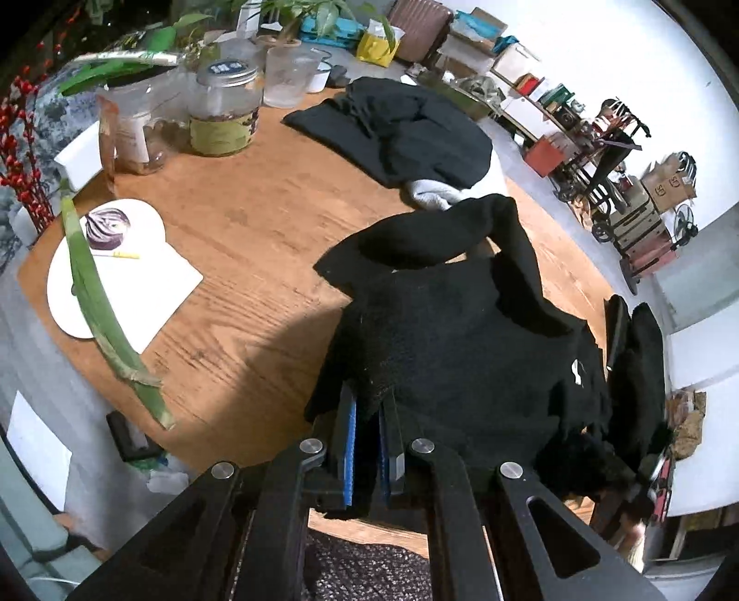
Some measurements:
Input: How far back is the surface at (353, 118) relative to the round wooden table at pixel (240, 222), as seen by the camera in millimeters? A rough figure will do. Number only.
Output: 120
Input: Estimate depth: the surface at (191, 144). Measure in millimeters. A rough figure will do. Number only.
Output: 267
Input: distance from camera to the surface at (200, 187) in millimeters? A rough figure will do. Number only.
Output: 262
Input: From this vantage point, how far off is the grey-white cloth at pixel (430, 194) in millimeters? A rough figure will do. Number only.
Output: 354
